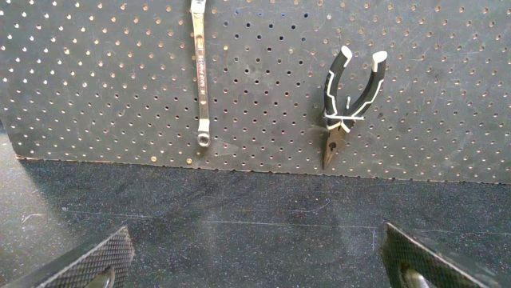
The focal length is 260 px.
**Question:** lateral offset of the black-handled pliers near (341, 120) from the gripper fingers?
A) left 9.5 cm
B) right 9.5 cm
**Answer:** B)

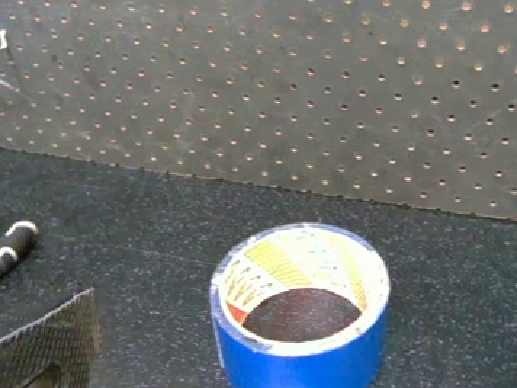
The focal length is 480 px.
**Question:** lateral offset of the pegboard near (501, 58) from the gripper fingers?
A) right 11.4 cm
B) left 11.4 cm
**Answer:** A)

